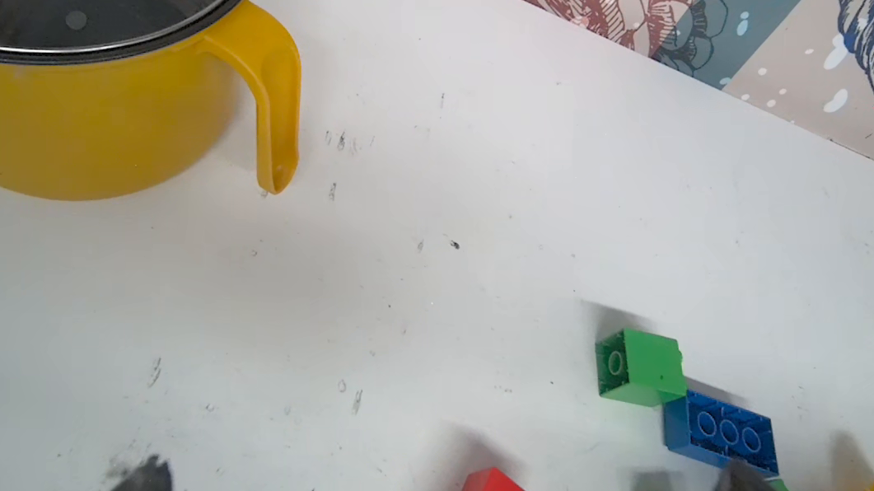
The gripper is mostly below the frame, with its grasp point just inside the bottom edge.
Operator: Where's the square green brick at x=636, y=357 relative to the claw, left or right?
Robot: right
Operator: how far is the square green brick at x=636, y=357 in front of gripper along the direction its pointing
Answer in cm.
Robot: 18.1
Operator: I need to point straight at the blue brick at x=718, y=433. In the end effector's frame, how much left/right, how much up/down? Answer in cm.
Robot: right: 16.8; down: 19.1
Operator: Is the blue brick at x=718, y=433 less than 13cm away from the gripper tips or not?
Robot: no
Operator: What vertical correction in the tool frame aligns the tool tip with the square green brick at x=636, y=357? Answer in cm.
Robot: down: 14.8
